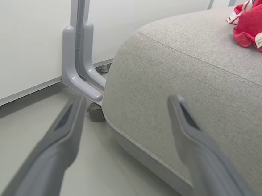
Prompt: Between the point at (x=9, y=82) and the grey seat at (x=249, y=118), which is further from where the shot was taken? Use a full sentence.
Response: For the grey seat at (x=249, y=118) versus the point at (x=9, y=82), the deeper object is the point at (x=9, y=82).

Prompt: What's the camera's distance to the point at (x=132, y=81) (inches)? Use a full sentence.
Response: The distance from the camera to the point at (x=132, y=81) is 16.4 in.

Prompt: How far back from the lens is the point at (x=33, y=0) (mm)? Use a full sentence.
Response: The depth of the point at (x=33, y=0) is 493 mm.

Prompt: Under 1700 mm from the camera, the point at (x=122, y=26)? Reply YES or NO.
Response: YES

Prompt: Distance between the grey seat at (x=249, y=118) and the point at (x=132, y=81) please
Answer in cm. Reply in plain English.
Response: Straight-line distance, the grey seat at (x=249, y=118) to the point at (x=132, y=81): 20.7 cm.

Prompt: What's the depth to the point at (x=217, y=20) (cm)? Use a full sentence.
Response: From the lens, the point at (x=217, y=20) is about 47.9 cm away.

